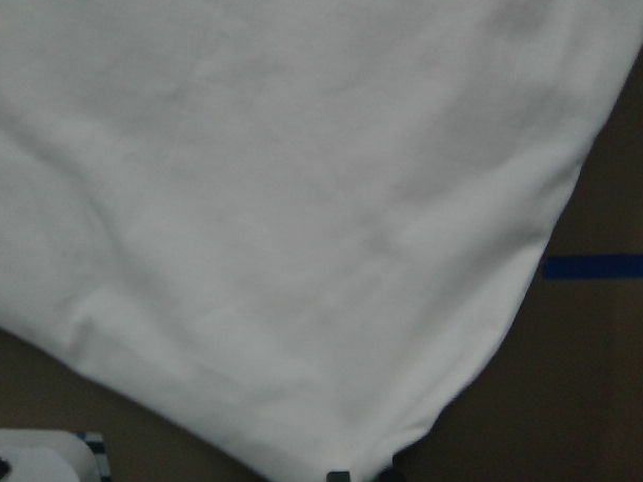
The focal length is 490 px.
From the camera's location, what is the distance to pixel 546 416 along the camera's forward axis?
0.662 ft

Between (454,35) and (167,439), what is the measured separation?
21.0cm

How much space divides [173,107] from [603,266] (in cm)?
18.0

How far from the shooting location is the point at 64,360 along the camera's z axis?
21.4 centimetres

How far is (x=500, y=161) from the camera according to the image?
0.181 m

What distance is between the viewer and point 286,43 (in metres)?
0.184

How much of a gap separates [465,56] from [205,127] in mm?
103

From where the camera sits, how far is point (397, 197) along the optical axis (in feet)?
0.616

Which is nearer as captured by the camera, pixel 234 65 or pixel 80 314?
pixel 234 65

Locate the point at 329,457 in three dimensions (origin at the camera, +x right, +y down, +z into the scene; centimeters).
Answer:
(0.3, 8.4, 19.0)

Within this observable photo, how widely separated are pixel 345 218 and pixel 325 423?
8.1 cm

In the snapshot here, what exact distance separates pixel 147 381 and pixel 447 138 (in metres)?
0.157

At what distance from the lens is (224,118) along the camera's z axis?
0.193 m

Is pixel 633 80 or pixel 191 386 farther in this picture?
pixel 191 386

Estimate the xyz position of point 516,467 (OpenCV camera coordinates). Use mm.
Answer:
(83, 97, 208)

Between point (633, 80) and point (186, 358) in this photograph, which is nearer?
point (633, 80)

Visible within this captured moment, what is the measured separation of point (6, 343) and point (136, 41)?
0.491 feet

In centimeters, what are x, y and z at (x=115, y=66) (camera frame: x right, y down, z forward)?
(-8.2, -6.9, 19.4)

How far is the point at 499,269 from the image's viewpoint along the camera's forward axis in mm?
184

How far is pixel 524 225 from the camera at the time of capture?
18.1 cm

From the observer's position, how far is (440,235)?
7.28 inches
